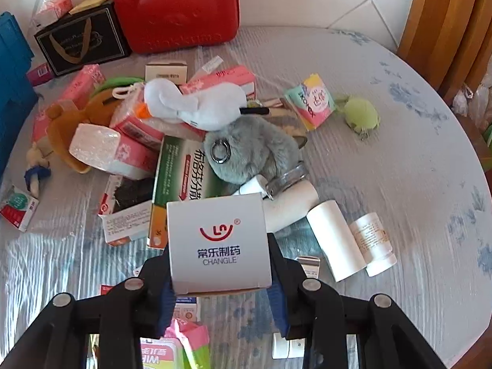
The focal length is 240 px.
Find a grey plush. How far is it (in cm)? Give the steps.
Pixel: (261, 148)
Edges: (212, 169), (285, 133)
Apparent span = sqrt((285 - 212)^2 + (169 - 133)^2) = 81 px
True span ≈ 10.2 cm
Depth = focal length * true span / apparent span = 240 * 10.2 / 81 = 30.2 cm
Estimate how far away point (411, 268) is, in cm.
26.3
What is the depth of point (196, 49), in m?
0.58
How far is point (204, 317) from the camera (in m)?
0.27
